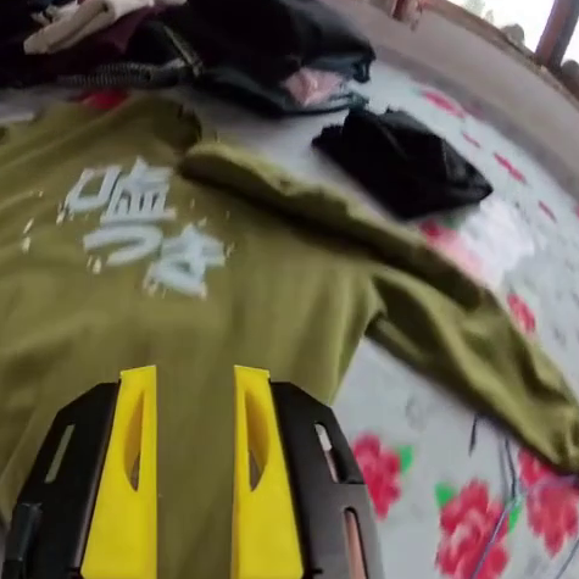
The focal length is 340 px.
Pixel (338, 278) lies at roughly 37.3 centimetres from the camera.
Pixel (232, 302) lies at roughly 32.6 centimetres from the camera.
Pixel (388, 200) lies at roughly 54.9 centimetres from the camera.
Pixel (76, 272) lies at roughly 30.4 centimetres from the camera.
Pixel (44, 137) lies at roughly 43.1 centimetres from the camera.
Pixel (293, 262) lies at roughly 37.8 centimetres from the camera.
